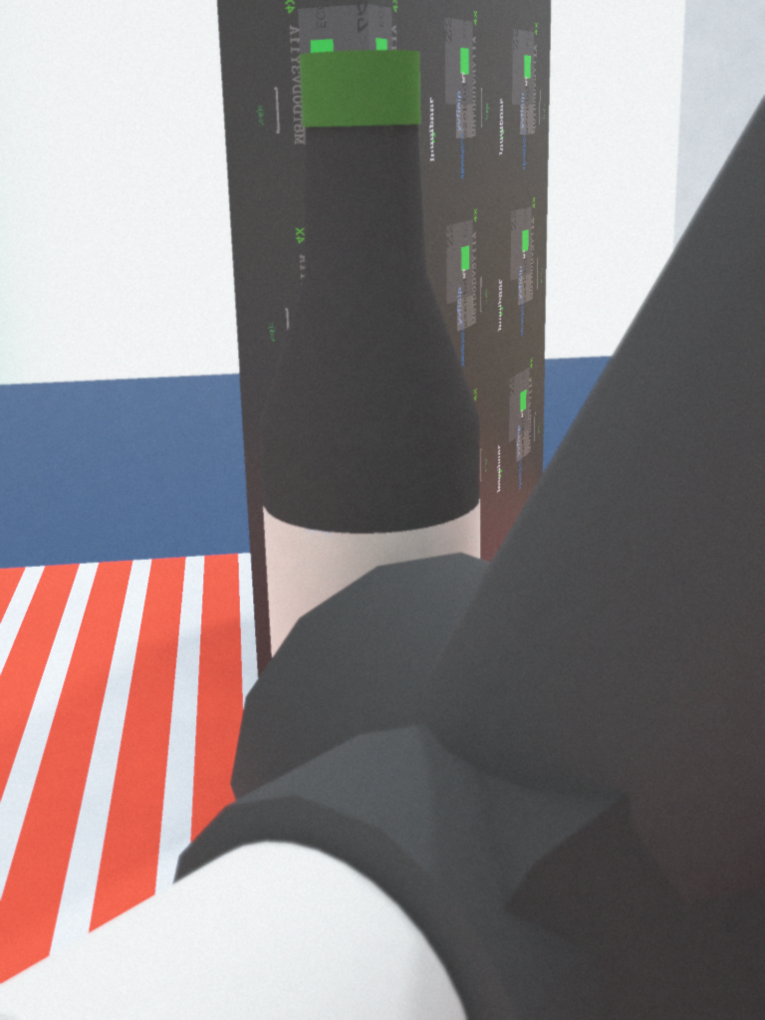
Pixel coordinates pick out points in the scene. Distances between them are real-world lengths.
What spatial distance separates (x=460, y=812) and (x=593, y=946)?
0.100 feet

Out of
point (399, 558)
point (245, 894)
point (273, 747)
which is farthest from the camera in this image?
point (399, 558)

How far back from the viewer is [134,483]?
134.70 inches

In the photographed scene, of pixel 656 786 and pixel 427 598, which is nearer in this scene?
pixel 656 786

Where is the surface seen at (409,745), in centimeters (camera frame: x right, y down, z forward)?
(0.5, 4.2, 21.6)

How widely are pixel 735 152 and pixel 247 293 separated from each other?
0.259m

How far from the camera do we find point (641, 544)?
0.574ft

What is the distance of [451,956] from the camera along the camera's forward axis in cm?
18.3

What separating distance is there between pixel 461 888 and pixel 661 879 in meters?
0.037

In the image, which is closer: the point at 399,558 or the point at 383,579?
the point at 383,579

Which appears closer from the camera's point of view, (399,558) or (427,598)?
(427,598)

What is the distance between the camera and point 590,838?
18.9 centimetres

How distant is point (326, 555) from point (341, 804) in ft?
0.400

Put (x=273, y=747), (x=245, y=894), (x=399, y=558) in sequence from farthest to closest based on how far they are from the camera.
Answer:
(x=399, y=558)
(x=273, y=747)
(x=245, y=894)

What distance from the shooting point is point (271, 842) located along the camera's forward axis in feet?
0.660

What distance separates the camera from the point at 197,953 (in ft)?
0.536

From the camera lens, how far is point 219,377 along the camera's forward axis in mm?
4848

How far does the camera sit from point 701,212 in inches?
6.87

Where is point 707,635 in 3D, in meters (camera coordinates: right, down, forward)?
(0.046, 0.018, 0.172)

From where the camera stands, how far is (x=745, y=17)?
5.242 metres

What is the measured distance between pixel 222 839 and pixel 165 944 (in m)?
0.043

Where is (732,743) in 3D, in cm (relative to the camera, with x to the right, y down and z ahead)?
(5.2, 3.5, 17.8)

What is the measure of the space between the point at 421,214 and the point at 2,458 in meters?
3.610
